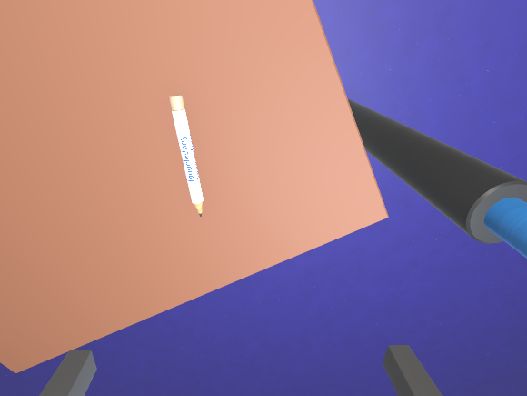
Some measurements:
How far is the marker near (x=186, y=150) displaced sideways from the gripper fingers, in cm? Tell me briefly.
=> 6.1 centimetres left, approximately.
What distance lies between the spot at (x=203, y=152) and the tips of the gripper, in cm? Tell me briefly.
=> Looks like 28.4 centimetres.
What is the current distance between the fingertips and the spot at (x=230, y=225), in cm? Tell me briefly.
=> The fingertips are 30.1 centimetres from the spot at (x=230, y=225).
how far r the fingers from the spot at (x=213, y=187)
[cm] Tell me briefly.
=> approx 28.7 centimetres
if the hand moves 43 centimetres straight ahead, does it still fall short of the marker near (x=186, y=150)
Return a boolean.
=> False
